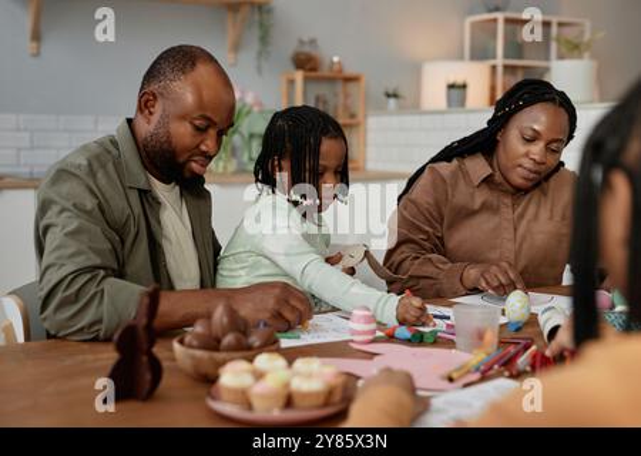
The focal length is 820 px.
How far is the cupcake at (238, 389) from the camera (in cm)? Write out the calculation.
Edges: (215, 384), (254, 384)
Real size across the line of sight ~ 5.2 cm
Size in pixels = 254 - 215 = 39 px
Distance from the camera = focal length * real size / size in pixels = 820 * 5.2 / 39 = 109.3 cm
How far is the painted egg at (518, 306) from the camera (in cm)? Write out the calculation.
Edges: (517, 289), (517, 322)
Real size across the line of sight ~ 7.1 cm
Size in pixels = 322 - 289 = 33 px
Distance from the camera = focal length * real size / size in pixels = 820 * 7.1 / 33 = 176.4 cm
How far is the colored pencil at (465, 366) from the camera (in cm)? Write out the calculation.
Edges: (448, 381), (486, 353)
Real size across the line of sight ~ 7.8 cm
Size in pixels = sqrt((486 - 448)**2 + (381 - 353)**2) = 47 px
Distance from the camera = focal length * real size / size in pixels = 820 * 7.8 / 47 = 136.1 cm
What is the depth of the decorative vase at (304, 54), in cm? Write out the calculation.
Edges: (308, 37), (308, 71)
Real size across the line of sight ~ 24.1 cm
Size in pixels = 71 - 37 = 34 px
Distance from the camera = focal length * real size / size in pixels = 820 * 24.1 / 34 = 581.2 cm
